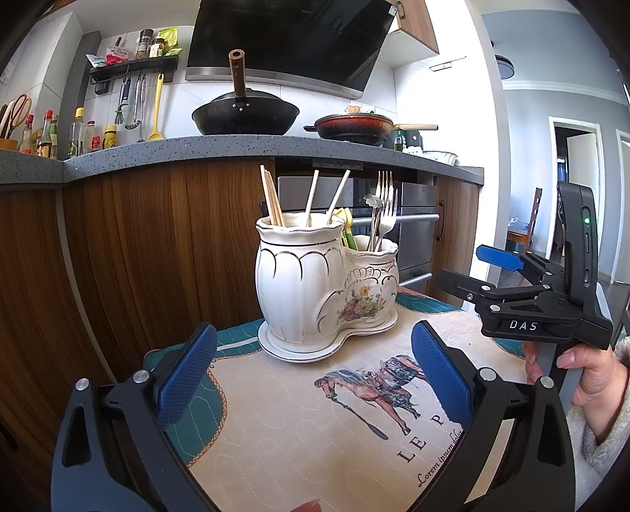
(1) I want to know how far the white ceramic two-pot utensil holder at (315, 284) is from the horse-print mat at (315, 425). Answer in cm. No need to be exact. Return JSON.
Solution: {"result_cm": 13}
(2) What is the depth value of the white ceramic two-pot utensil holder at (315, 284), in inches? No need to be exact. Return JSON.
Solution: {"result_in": 8}
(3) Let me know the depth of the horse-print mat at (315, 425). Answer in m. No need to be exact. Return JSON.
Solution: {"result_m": 0.17}
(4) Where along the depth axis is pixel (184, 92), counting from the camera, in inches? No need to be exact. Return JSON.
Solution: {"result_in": 29}
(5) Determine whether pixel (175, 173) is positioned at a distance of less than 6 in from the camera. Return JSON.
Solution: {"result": false}
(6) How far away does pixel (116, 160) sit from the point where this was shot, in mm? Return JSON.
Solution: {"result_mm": 297}
